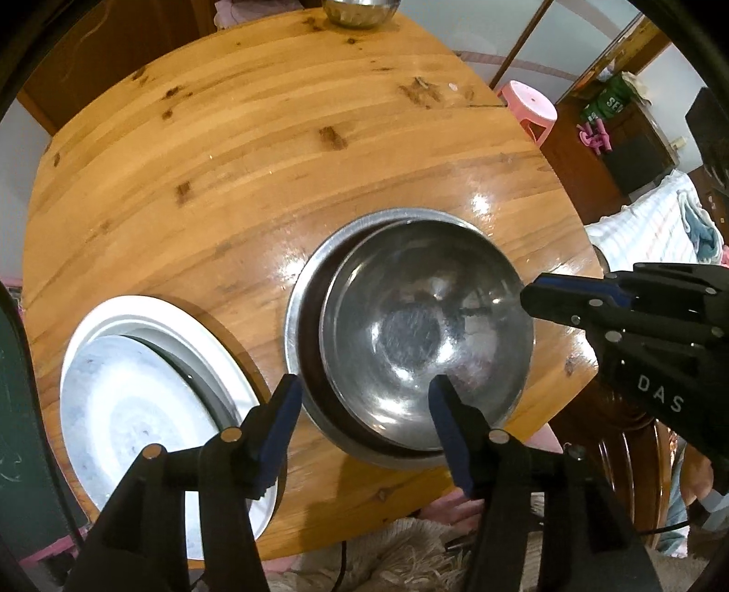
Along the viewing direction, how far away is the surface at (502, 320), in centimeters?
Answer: 16.1 centimeters
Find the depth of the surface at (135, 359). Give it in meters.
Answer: 0.147 meters
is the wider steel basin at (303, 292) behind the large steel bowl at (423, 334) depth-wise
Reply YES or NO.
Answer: NO
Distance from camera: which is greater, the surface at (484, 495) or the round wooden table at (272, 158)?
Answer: the round wooden table at (272, 158)
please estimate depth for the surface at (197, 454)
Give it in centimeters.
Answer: 6.9 centimeters
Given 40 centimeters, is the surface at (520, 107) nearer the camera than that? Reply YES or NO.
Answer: NO
